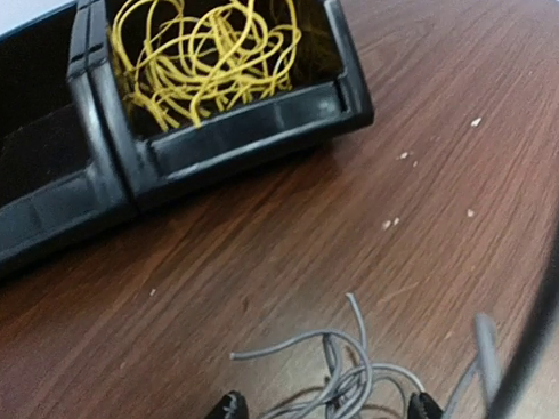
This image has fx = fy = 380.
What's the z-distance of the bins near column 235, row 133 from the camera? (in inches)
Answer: 6.5 in.
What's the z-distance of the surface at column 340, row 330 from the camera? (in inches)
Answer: 5.7 in.
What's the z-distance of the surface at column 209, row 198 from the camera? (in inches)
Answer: 7.8 in.
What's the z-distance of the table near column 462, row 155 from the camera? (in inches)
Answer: 7.8 in.
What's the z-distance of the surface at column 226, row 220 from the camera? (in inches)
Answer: 7.3 in.
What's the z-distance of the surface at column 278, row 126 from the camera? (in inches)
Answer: 6.7 in.
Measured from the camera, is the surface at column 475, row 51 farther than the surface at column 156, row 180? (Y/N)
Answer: Y.
